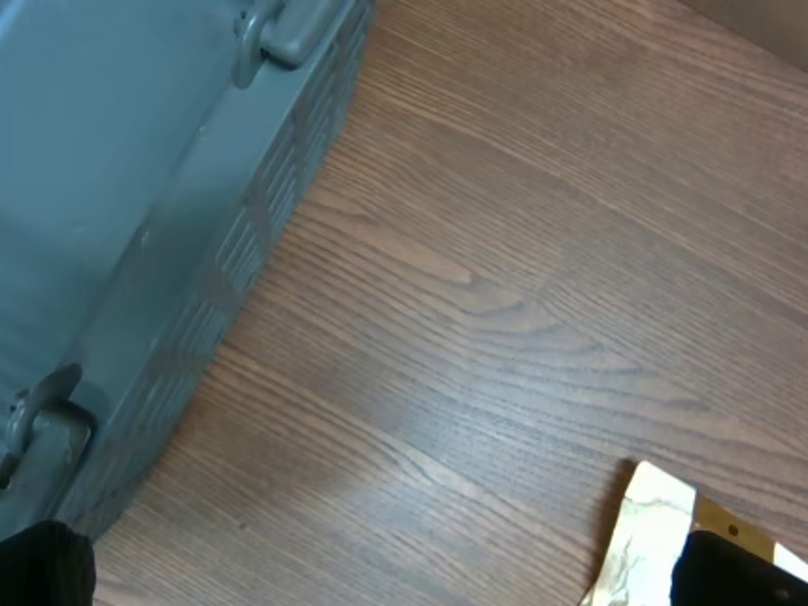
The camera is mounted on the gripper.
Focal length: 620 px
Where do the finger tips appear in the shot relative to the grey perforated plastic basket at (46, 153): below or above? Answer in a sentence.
In the shot, the finger tips are below the grey perforated plastic basket at (46, 153).
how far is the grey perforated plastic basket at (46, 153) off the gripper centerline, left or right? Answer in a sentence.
The lateral move that lines the hand up with the grey perforated plastic basket is 8.4 in to the left.
